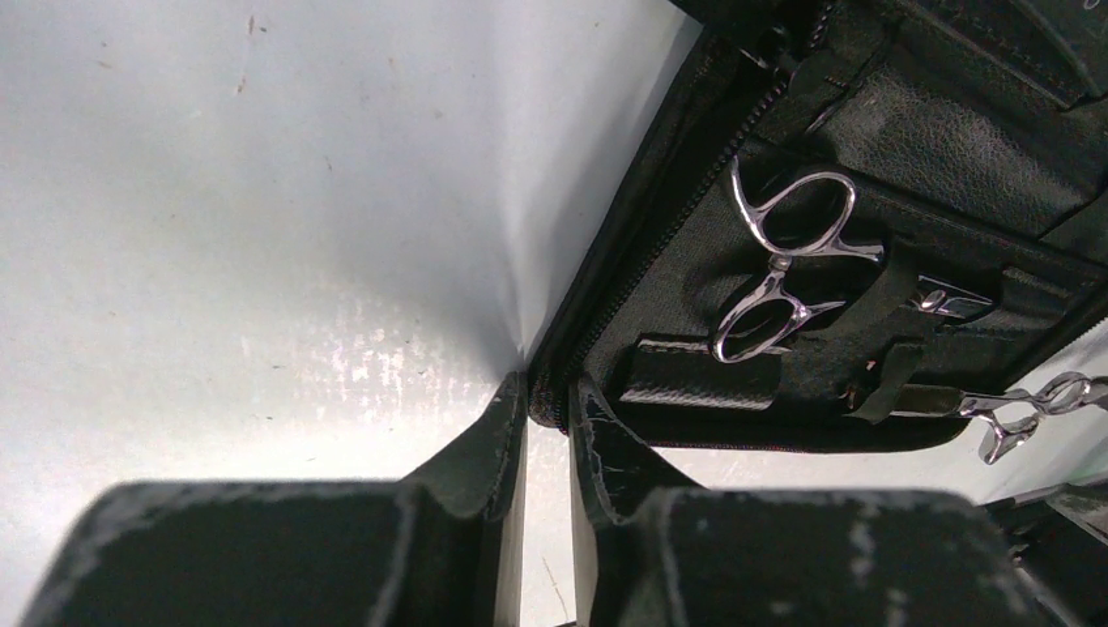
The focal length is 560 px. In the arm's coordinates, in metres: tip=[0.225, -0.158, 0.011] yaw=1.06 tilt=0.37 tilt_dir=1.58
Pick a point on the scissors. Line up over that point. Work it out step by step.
Scissors: at (940, 299)
Going straight down, the gripper lands at: (546, 373)
Error right in the image ≈ 0.115 m
Error up in the image ≈ 0.009 m
Image right, in the arm's axes = (cos(yaw), sin(yaw)) = (cos(1.06), sin(1.06)) = (0.489, 0.872)
Image up, in the arm's axes = (-sin(yaw), cos(yaw)) = (-0.872, 0.489)
Move = error right · image right + error up · image up = 0.115 · (0.489, 0.872) + 0.009 · (-0.872, 0.489) = (0.048, 0.105) m
Target = tip + move = (0.225, -0.158) + (0.048, 0.105) = (0.273, -0.053) m
Length of the move = √(0.048² + 0.105²) = 0.115 m
Lined up already (within 0.02 m)? 0.115 ≥ 0.02, so no
